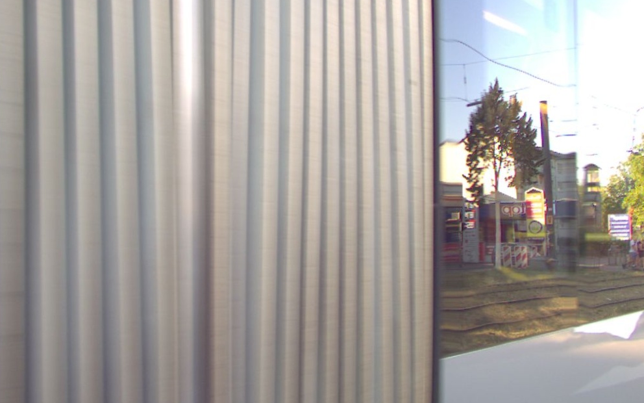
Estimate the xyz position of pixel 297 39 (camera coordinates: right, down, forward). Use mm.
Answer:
(-61, -358, 1518)

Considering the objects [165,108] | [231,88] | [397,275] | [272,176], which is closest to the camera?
[165,108]

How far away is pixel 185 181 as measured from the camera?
127 centimetres

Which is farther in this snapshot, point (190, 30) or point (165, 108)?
point (190, 30)

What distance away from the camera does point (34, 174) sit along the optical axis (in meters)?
0.98

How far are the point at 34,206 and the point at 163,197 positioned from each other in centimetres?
26

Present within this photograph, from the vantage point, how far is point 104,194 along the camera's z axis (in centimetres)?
111

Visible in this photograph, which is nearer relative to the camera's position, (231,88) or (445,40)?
(231,88)

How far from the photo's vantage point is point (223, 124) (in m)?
1.33

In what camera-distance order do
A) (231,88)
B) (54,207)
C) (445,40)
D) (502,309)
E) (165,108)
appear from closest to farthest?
(54,207) < (165,108) < (231,88) < (445,40) < (502,309)

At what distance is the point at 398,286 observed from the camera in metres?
3.88

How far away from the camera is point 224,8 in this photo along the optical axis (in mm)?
1376

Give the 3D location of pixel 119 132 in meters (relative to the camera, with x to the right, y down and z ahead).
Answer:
(-0.36, -0.12, 1.11)

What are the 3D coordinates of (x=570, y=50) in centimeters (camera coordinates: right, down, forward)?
(87, -51, 252)

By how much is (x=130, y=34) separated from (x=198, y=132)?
235mm

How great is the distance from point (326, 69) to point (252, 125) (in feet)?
0.77

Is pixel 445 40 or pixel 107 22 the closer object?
pixel 107 22

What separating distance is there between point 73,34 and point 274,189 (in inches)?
21.2

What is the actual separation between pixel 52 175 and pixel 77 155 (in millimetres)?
85

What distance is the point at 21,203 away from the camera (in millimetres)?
951

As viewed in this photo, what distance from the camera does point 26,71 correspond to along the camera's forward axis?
39.8 inches

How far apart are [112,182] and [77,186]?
0.08m

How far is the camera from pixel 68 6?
1079mm
